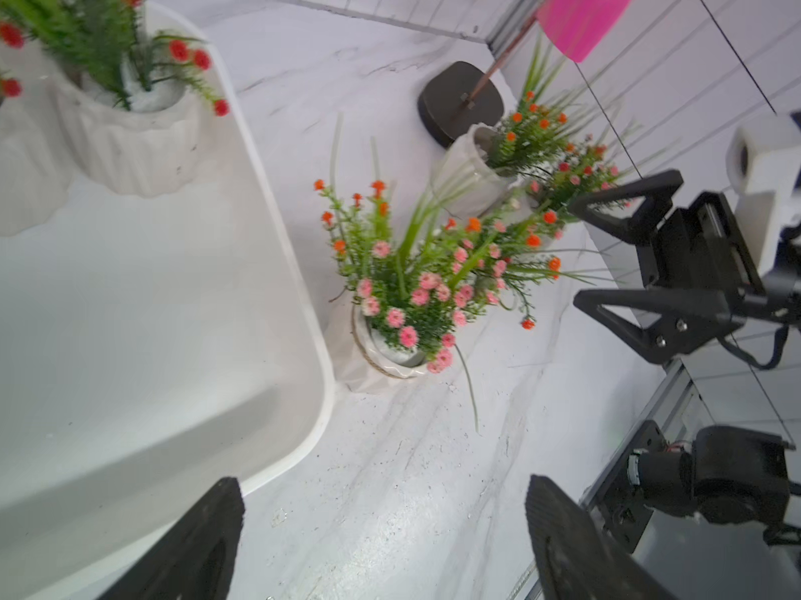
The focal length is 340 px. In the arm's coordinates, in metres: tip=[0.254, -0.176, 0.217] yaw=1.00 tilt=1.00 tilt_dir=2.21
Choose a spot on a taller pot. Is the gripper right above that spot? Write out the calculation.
Taller pot: pixel (392, 359)
Spot straight below the gripper: (273, 481)
Offset right in the image ≈ 0.078 m
Offset up in the image ≈ 0.076 m
Image right, in the arm's axes = (cos(yaw), sin(yaw)) = (cos(1.00), sin(1.00)) = (0.540, 0.841)
Image up, in the arm's axes = (-sin(yaw), cos(yaw)) = (-0.841, 0.540)
Move = offset right * image right + offset up * image up = 0.078 * (0.540, 0.841) + 0.076 * (-0.841, 0.540) = (-0.022, 0.107) m
Target = tip + move = (0.254, -0.176) + (-0.022, 0.107) = (0.232, -0.069) m
Distance to move = sqrt((-0.022)^2 + 0.107^2) = 0.109 m
Lined up (within 0.02 m)? 0.109 >= 0.02, so no
